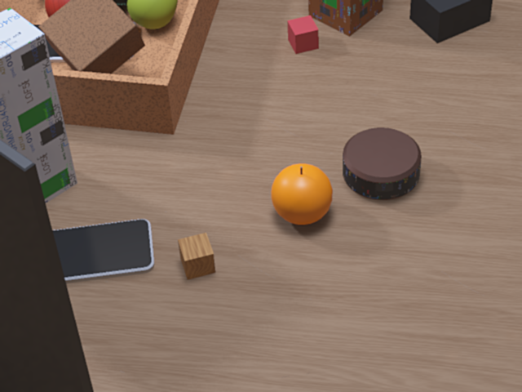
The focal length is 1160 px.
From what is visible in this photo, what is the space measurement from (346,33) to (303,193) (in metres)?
0.331

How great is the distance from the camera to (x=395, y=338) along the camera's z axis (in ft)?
3.686

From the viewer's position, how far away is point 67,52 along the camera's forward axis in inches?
51.61

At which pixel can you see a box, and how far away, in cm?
(92,35), 131.4 cm

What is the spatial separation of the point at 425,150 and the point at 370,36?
21.2 cm

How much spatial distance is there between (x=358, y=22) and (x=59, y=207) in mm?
448

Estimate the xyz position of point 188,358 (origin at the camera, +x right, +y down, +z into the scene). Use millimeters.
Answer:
(-70, 157, 1117)

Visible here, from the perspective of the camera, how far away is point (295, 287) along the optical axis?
3.845ft

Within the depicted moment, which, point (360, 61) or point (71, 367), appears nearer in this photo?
point (71, 367)

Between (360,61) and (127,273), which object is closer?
(127,273)

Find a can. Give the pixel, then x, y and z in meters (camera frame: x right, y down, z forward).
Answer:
[382, 163], at (0.129, -0.034, 1.239)

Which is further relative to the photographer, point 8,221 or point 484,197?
point 484,197

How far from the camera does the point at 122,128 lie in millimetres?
1343

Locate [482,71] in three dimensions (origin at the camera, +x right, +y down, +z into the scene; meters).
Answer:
(0.265, -0.149, 1.389)

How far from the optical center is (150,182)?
1283 millimetres

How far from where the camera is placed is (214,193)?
1.267 meters

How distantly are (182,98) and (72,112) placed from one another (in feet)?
0.419

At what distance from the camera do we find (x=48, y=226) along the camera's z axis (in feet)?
2.286

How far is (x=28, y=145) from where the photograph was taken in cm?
120.2
